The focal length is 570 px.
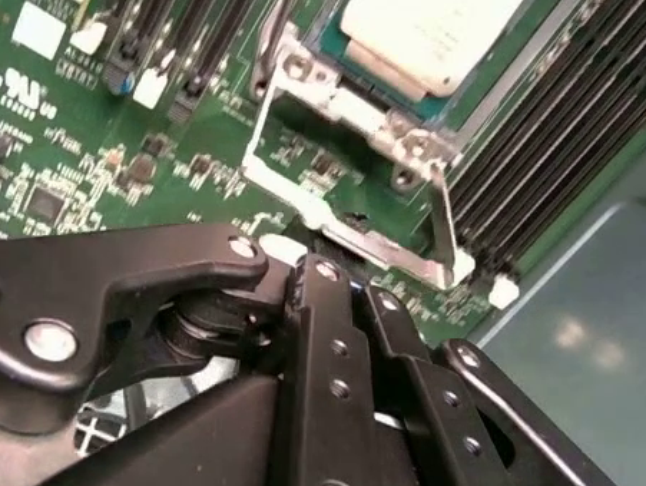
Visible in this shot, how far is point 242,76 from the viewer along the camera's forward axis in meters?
0.178

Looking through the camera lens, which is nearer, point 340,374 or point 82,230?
point 340,374

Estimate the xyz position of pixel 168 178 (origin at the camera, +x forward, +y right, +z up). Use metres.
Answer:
(0.190, -0.053, 0.022)

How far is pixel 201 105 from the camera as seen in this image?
0.592ft

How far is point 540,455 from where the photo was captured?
0.337ft

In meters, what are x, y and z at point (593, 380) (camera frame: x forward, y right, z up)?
(0.172, 0.080, -0.041)

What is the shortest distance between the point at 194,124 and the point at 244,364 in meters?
0.097

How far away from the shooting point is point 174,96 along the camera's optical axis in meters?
0.165

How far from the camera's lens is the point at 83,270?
82mm

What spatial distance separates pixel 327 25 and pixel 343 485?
0.452 ft

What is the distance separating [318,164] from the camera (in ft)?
0.629

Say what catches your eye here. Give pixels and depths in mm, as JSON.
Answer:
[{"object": "silvery cpu cover", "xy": [410, 144], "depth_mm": 185}]

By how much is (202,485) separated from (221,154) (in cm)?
13.9

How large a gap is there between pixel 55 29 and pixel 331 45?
8.3 centimetres

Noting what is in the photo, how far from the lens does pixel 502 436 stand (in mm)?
109

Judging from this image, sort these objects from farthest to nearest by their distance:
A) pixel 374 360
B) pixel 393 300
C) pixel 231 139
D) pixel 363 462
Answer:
1. pixel 231 139
2. pixel 393 300
3. pixel 374 360
4. pixel 363 462

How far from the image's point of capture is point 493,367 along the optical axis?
126 mm

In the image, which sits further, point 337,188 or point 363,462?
point 337,188
